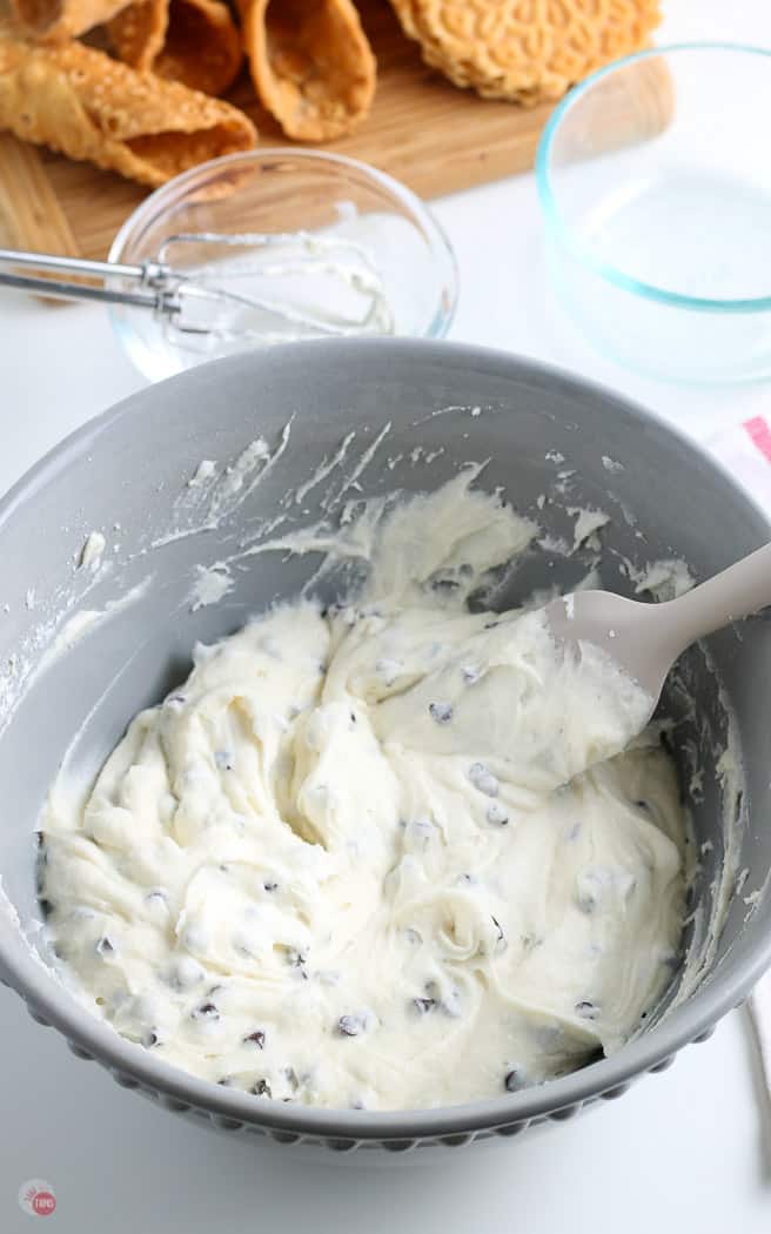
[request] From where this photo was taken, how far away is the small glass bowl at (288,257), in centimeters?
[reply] About 85.4 centimeters from the camera.
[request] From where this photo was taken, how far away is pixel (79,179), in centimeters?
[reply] About 87.4 centimeters from the camera.
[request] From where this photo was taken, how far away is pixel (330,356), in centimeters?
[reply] About 70.3 centimeters from the camera.
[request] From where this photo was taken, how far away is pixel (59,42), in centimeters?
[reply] About 84.7 centimeters from the camera.
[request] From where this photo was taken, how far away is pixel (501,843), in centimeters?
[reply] About 70.3 centimeters from the camera.
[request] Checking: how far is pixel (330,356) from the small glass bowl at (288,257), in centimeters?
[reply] Close to 16.3 centimeters.
